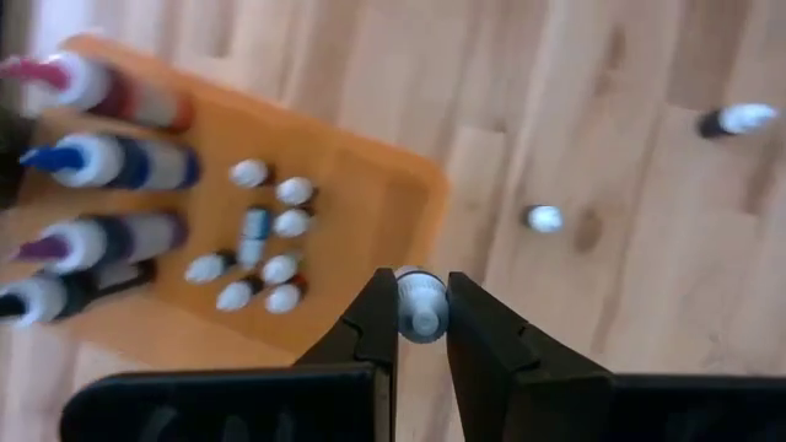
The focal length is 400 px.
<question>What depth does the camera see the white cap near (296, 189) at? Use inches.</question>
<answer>10.1 in</answer>
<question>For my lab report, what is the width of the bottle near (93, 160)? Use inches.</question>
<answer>1.2 in</answer>
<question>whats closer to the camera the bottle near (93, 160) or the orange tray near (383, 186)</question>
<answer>the bottle</answer>
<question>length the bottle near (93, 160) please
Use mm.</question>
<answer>106 mm</answer>
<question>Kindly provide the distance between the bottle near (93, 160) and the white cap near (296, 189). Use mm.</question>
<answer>109 mm</answer>
